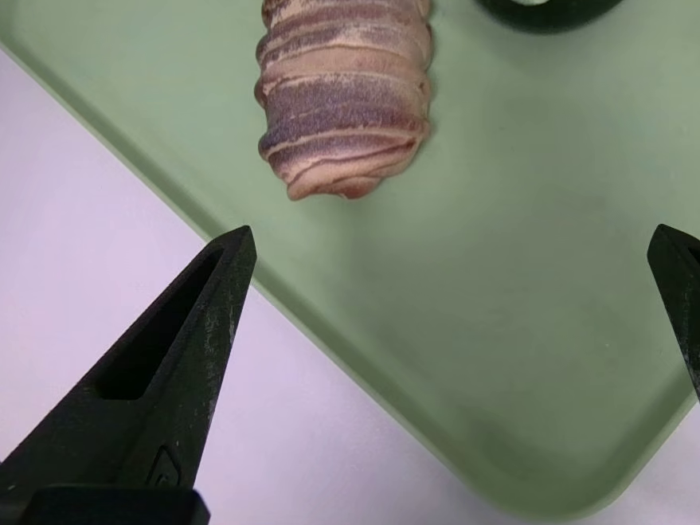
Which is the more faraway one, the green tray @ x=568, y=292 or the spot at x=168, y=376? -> The green tray @ x=568, y=292, it's more distant.
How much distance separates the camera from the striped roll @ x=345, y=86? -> I'd say 18.2cm.
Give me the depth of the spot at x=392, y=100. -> 18.4cm or so.
